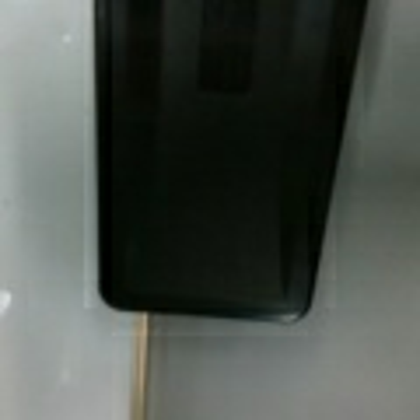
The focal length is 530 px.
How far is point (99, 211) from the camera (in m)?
0.11
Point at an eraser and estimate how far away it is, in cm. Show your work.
Pixel: (218, 159)
Opposite edges: (99, 159), (337, 159)
Size in the image = 337 - 99 = 238 px
Physical size ≈ 4.7 cm
Distance = focal length * physical size / size in the image = 530 * 4.7 / 238 = 10.5 cm
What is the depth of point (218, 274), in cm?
11.5
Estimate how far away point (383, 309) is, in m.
0.17
